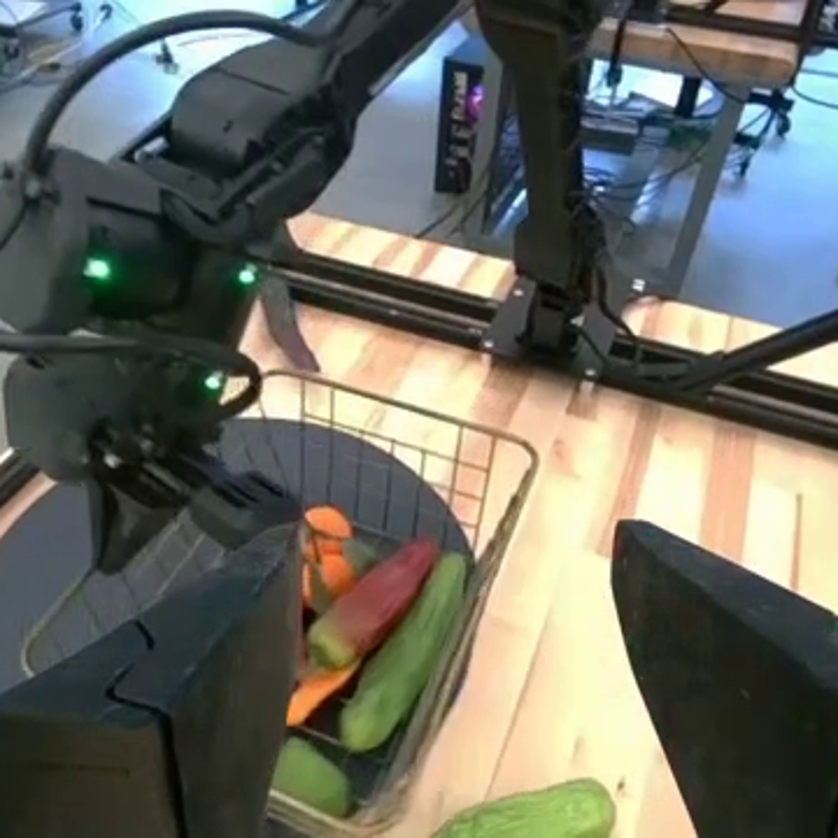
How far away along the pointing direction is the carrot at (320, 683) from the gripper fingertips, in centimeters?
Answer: around 31.2 cm
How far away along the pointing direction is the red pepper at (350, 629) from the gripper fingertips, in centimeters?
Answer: around 32.9 cm
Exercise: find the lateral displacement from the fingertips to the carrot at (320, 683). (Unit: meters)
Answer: 0.055 m to the left
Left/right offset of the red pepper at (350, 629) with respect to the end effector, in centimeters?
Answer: 3.6 cm to the left
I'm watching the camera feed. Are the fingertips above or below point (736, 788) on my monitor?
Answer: above
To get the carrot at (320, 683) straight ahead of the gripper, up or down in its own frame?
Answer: down
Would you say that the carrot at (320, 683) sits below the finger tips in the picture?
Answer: yes
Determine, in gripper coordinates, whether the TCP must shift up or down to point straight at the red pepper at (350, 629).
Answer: down
